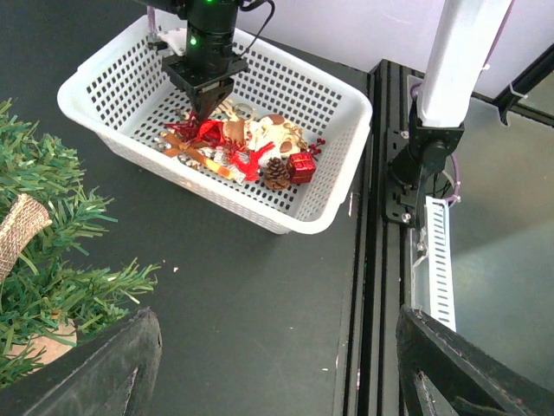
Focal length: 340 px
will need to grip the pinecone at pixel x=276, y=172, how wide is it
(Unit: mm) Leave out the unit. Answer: 36
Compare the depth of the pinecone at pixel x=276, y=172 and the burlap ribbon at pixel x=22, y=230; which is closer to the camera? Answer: burlap ribbon
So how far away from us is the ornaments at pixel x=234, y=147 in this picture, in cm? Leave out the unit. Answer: 50.4
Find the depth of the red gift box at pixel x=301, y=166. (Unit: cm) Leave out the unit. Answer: 49.4
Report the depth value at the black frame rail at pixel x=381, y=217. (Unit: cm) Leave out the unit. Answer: 53.9
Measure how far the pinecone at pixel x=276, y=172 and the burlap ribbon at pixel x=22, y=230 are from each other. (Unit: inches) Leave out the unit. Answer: 14.0
